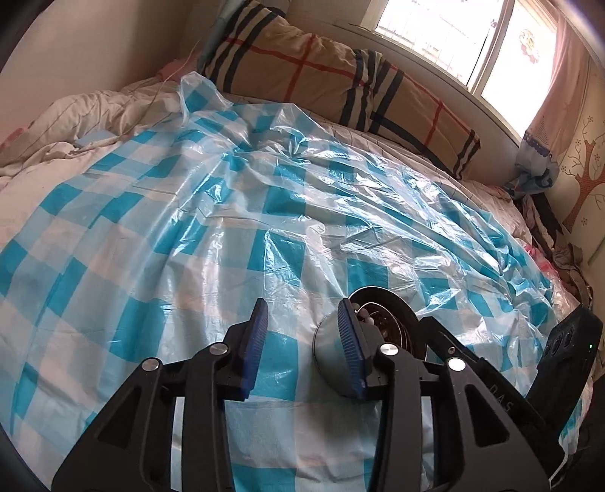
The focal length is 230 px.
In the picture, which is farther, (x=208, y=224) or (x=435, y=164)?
(x=435, y=164)

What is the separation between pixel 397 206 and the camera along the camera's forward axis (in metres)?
0.450

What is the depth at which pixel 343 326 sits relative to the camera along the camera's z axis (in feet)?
0.341

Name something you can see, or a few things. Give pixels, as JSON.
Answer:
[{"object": "window", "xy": [453, 33]}, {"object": "rumpled white quilt", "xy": [75, 121]}]

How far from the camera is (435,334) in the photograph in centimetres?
15.1

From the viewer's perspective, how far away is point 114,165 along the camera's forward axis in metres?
0.247

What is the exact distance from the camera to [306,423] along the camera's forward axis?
0.459 feet

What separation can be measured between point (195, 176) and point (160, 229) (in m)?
0.109

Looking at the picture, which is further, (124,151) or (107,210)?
(124,151)

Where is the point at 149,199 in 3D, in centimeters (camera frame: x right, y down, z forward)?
(-17.4, -5.4, 22.4)

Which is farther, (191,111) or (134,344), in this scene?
(191,111)

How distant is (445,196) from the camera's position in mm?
568

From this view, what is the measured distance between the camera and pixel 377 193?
0.468 m

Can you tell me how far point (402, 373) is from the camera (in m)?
0.061

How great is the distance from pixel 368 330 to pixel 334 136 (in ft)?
2.188

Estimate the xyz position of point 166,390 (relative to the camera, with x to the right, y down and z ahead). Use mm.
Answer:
(-45, 49, 58)

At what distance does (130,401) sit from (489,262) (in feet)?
2.001

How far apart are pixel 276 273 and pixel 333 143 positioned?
500 millimetres
